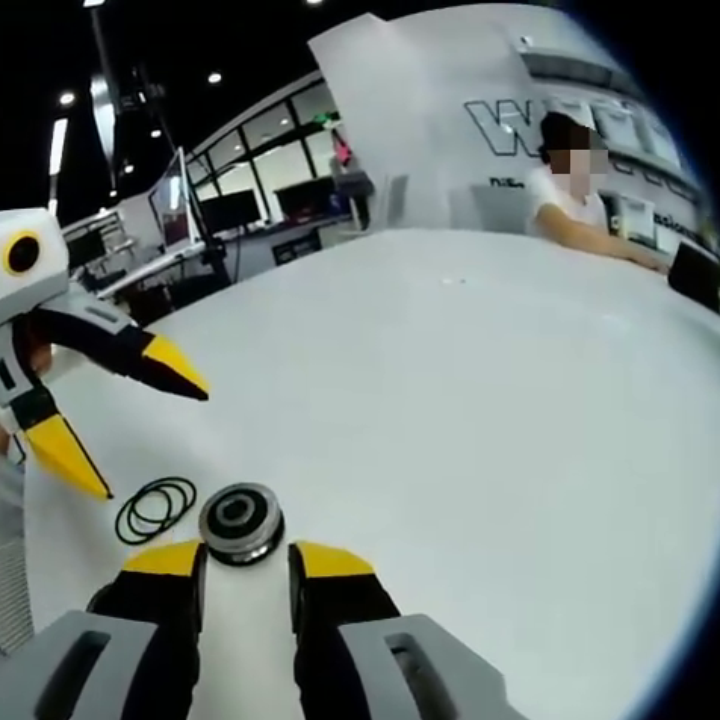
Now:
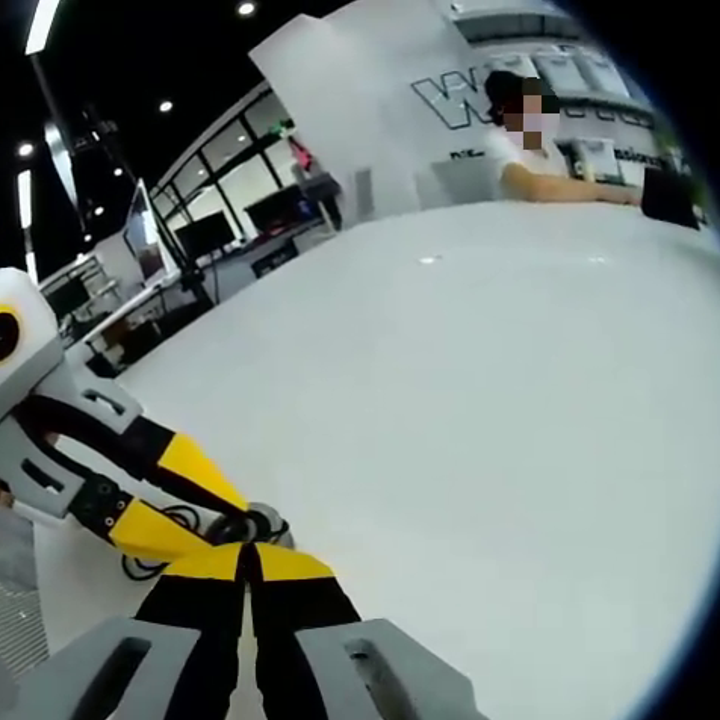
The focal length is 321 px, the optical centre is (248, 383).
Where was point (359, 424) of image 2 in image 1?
[365, 427]
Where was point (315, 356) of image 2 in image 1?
[330, 353]
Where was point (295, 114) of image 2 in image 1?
[343, 108]
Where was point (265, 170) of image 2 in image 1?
[302, 157]
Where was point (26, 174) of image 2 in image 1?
[63, 122]
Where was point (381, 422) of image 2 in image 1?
[387, 430]
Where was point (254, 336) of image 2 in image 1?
[271, 321]
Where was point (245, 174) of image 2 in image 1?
[281, 157]
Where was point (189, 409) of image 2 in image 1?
hidden
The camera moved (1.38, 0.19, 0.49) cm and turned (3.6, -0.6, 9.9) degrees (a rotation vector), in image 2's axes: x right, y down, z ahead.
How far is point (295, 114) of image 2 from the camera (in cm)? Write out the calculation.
In image 1: (343, 108)
Lens distortion: too large to triangulate
Depth by eye ≈ 170.9 cm
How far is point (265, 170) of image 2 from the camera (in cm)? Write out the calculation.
In image 1: (302, 157)
Lens distortion: too large to triangulate
Depth by eye ≈ 277.3 cm
